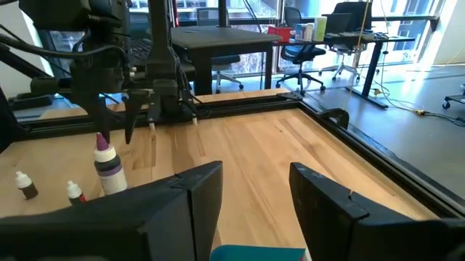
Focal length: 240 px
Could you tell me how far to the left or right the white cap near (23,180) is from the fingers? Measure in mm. left: 344 mm
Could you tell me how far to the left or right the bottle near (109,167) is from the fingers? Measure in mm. left: 195 mm
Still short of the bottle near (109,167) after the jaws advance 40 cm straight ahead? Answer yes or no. no
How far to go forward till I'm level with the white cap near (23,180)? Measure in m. about 0.216 m
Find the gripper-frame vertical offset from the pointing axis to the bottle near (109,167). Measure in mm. down: 112 mm
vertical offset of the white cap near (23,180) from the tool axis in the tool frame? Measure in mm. down: 145 mm
